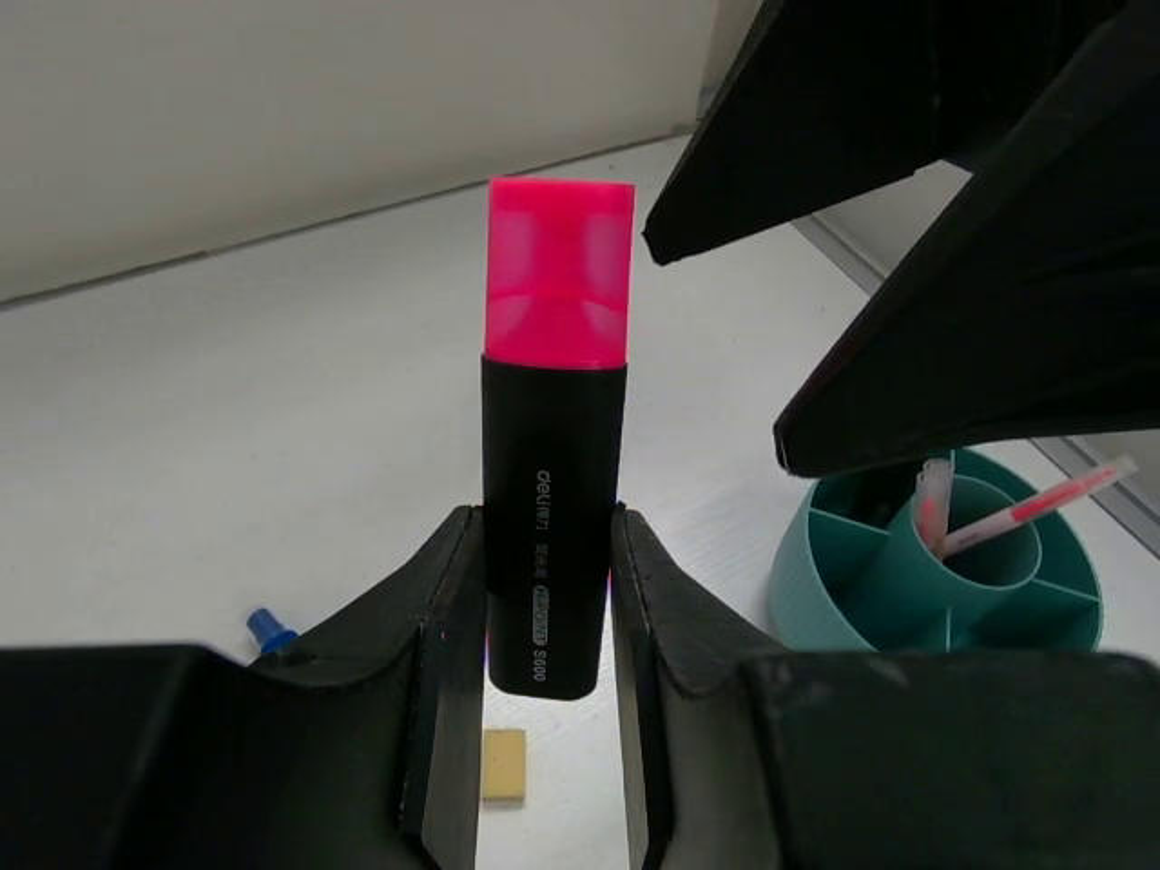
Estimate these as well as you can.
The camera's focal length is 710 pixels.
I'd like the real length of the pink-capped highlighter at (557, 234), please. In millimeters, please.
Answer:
102 mm
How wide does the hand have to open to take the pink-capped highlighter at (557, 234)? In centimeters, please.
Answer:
2.6 cm
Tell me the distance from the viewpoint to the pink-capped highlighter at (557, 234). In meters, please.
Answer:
0.121 m
